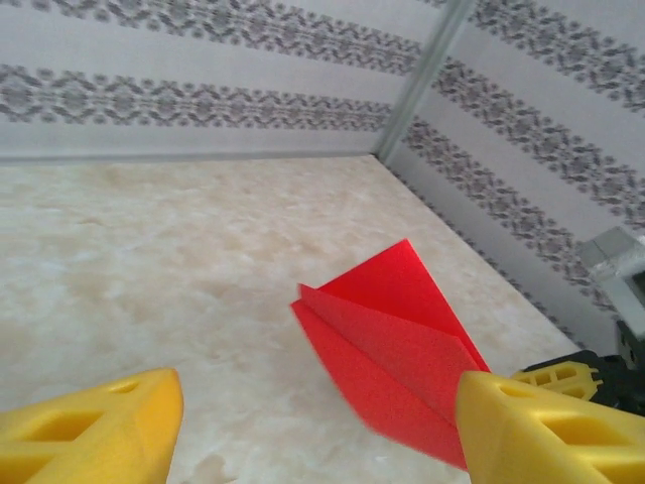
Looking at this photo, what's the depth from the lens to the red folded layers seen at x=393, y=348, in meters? 0.228 m.
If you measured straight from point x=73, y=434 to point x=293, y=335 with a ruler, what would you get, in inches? 14.9 in.
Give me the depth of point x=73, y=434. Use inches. 2.9 in.
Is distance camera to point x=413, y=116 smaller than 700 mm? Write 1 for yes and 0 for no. 0
